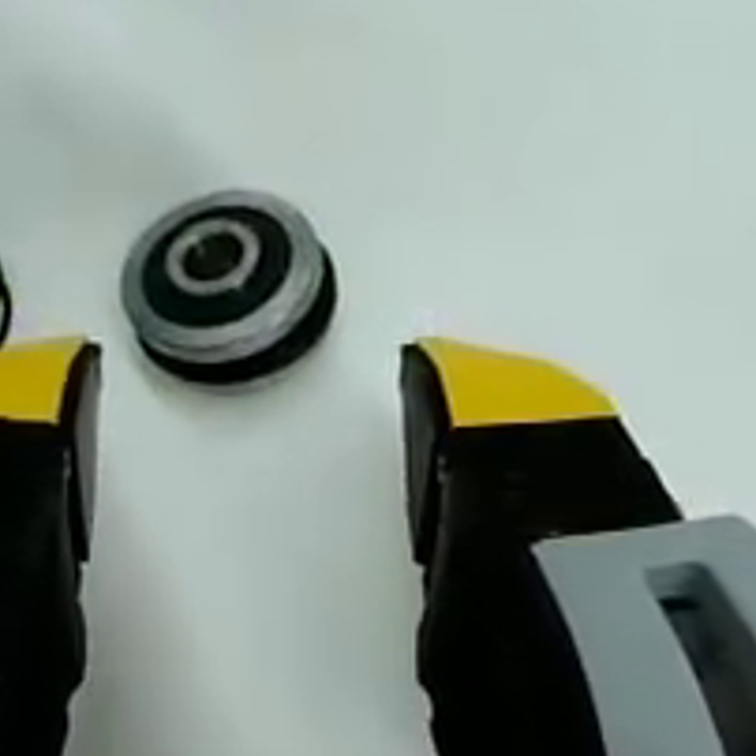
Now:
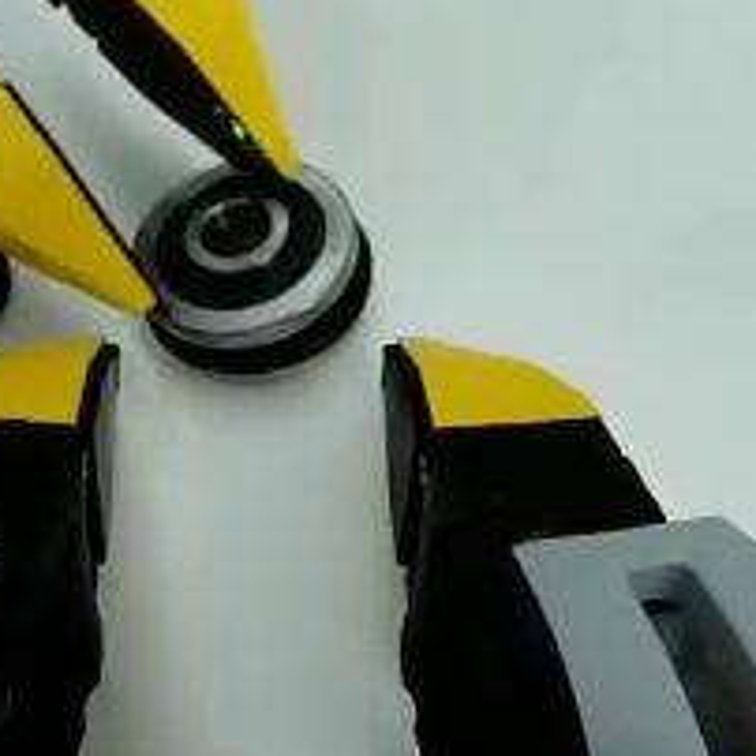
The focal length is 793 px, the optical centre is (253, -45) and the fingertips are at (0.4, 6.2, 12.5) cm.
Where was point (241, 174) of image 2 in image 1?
[216, 206]
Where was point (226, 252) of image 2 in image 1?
[203, 276]
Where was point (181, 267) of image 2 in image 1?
[163, 290]
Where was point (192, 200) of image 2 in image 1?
[173, 230]
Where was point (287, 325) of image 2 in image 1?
[259, 340]
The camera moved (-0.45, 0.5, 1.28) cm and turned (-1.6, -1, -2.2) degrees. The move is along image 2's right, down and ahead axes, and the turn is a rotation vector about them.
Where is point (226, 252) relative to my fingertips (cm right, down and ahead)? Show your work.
Match in image 1: (203, 276)
Lens distortion: too large to triangulate
Depth by eye ≈ 13.2 cm
Right of the camera ≈ -0.5 cm
Down from the camera ≈ 5.2 cm
From the fingertips = (right, down, depth) − fingertips = (-0.5, 5.2, 13.2) − (0.4, 6.2, 12.5) = (-0.9, -1.0, 0.7) cm
Would the fingertips close on that exact spot? maybe
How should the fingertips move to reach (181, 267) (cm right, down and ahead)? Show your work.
Match in image 1: (163, 290)
Lens distortion: too large to triangulate
Depth by eye ≈ 13.2 cm
Right of the camera ≈ -1.3 cm
Down from the camera ≈ 5.5 cm
From the fingertips = (right, down, depth) − fingertips = (-1.3, 5.5, 13.2) − (0.4, 6.2, 12.5) = (-1.7, -0.7, 0.7) cm
Would the fingertips close on that exact spot? maybe
